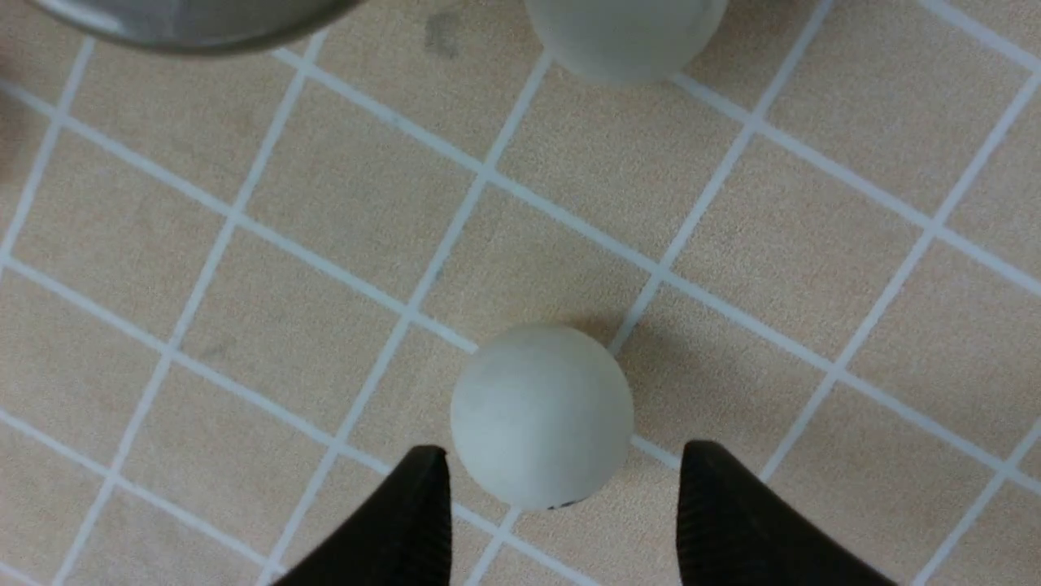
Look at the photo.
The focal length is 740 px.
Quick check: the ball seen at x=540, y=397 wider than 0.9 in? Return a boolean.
True
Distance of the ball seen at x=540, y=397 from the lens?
5.7 in.
